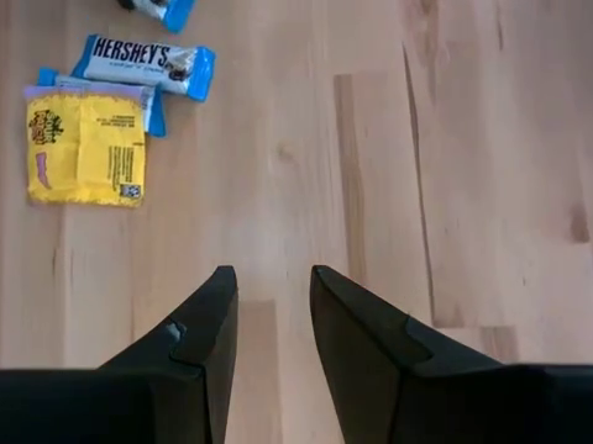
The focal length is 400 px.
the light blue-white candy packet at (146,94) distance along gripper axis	17 centimeters
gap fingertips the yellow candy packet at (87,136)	19 centimeters
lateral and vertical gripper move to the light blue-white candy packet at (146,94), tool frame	left: 7 centimeters; up: 4 centimeters
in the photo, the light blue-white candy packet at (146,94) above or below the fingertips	above
